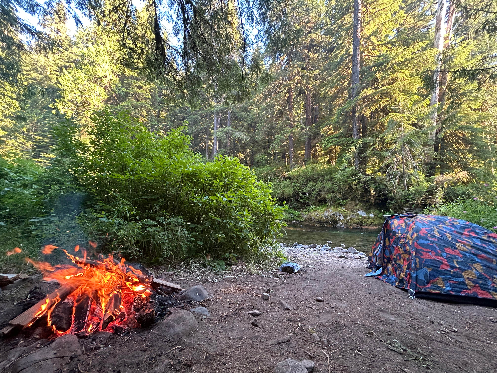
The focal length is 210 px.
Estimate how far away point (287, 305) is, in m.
2.357
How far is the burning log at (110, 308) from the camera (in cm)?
186.7
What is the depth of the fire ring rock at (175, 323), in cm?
176.0
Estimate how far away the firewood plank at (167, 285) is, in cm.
234.2
